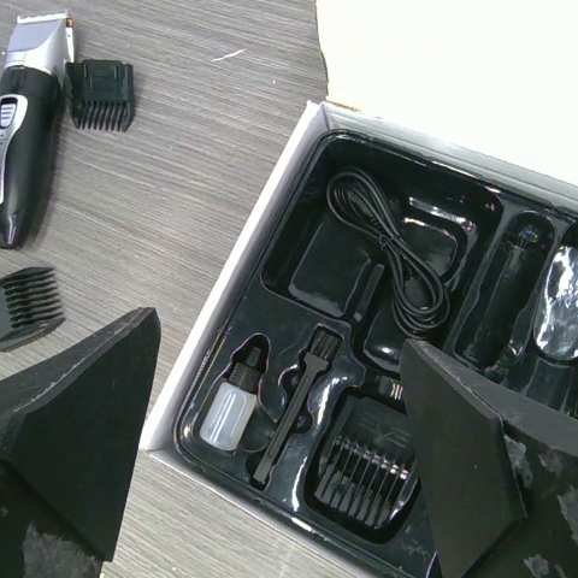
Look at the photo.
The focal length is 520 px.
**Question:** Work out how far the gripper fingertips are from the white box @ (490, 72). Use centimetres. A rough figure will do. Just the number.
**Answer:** 22

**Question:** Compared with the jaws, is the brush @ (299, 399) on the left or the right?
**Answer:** right

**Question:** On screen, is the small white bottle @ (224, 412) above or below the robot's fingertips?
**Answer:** below

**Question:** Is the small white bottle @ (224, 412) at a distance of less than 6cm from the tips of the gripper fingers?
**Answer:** nope

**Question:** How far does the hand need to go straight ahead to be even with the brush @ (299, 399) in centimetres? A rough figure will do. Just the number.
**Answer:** 4

